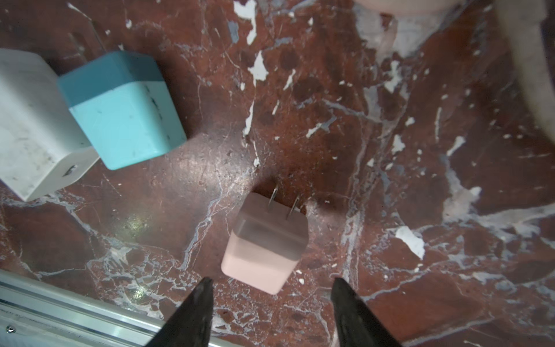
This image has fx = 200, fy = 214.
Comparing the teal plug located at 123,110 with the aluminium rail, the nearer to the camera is the teal plug.
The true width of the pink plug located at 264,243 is 40 mm.
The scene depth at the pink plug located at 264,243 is 106 mm.
